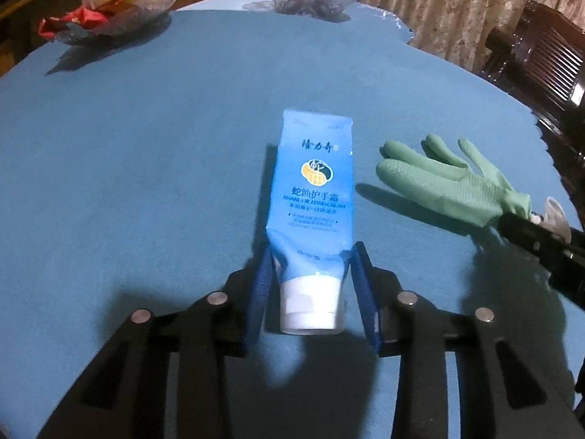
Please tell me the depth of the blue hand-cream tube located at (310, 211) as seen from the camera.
13.3 centimetres
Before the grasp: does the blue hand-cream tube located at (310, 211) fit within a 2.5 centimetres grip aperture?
no
